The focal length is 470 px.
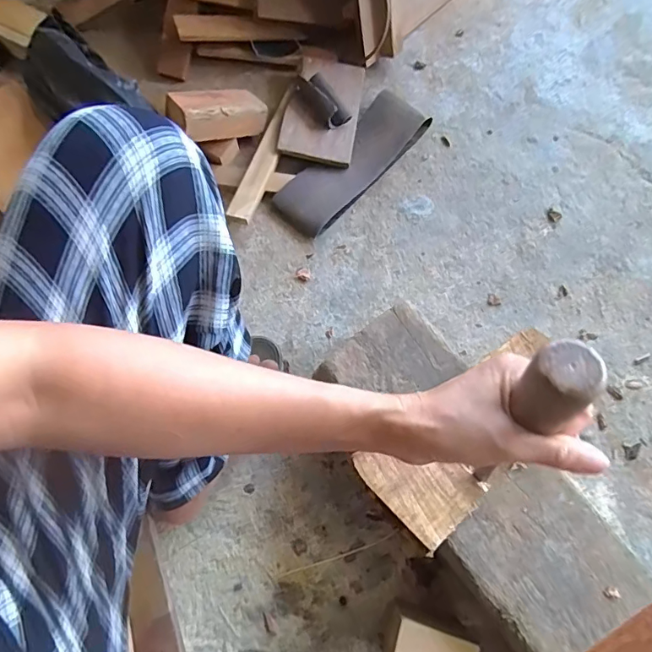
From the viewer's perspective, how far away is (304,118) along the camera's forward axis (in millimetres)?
767

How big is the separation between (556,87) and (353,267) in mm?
513

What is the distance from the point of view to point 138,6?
2.786ft

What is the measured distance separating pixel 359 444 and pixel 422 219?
53.3cm

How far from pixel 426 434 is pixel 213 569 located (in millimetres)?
441

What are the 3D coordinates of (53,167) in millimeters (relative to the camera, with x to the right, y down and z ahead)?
(-174, -101, 301)

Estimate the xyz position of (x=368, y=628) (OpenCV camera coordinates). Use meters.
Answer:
(0.052, 0.367, 0.570)

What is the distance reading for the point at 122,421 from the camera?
0.254 metres

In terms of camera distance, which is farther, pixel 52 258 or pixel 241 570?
pixel 241 570

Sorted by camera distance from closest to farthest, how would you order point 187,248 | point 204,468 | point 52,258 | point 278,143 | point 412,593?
point 52,258
point 187,248
point 204,468
point 412,593
point 278,143

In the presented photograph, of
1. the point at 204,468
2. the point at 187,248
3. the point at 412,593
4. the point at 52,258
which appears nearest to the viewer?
the point at 52,258

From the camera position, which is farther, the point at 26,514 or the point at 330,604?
the point at 330,604

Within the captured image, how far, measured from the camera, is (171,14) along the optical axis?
2.614 ft

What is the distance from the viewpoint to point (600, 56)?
34.48 inches

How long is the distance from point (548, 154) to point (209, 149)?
1.829 feet

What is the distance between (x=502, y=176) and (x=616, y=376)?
35.6 centimetres

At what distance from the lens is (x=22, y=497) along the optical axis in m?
0.314

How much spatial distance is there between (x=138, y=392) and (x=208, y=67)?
2.569 feet

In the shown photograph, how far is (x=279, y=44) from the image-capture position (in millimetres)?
842

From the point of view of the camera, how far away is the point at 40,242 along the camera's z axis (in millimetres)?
303

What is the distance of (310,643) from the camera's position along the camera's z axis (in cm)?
56.8

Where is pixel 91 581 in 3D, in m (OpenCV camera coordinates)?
(-0.162, 0.177, 0.326)
